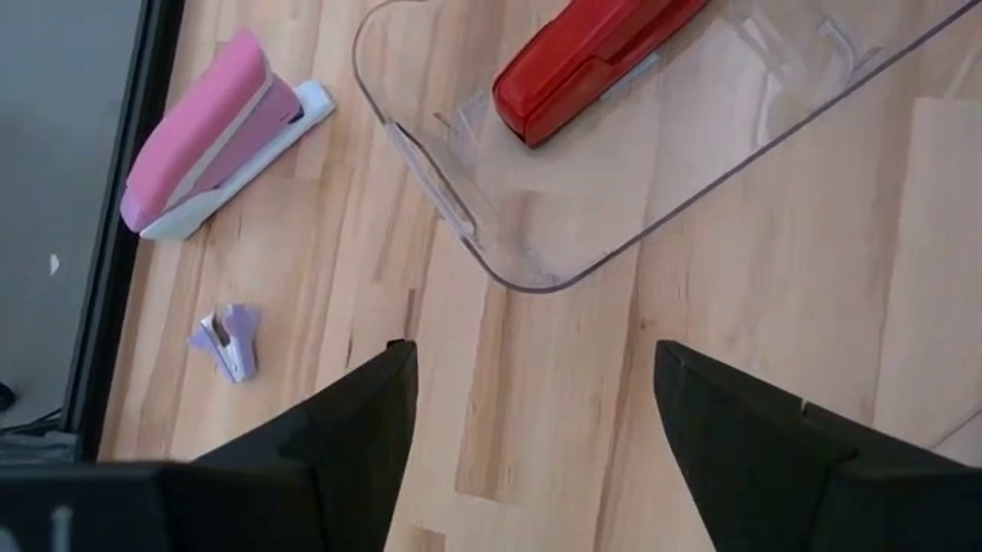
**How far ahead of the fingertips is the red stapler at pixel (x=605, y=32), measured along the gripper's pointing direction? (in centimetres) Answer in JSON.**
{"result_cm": 20.4}

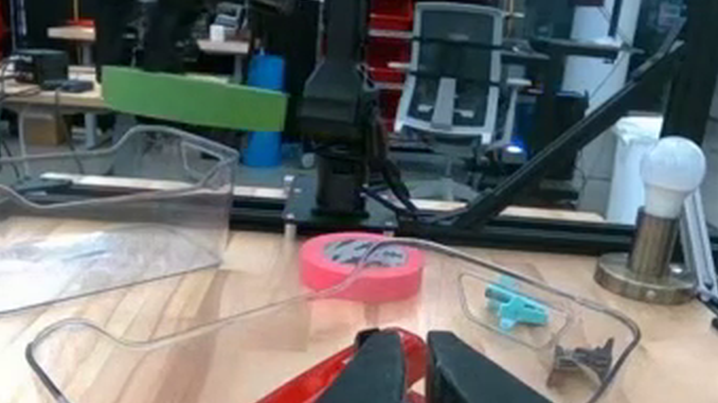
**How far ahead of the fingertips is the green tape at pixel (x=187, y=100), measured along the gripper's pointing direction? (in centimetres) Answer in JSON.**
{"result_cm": 33.4}

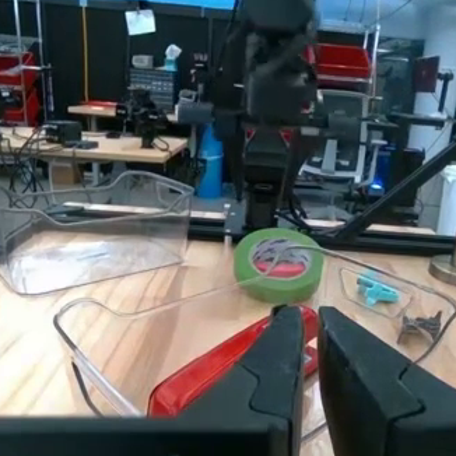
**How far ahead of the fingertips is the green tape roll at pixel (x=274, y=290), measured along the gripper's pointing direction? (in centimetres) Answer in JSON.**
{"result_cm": 40.0}

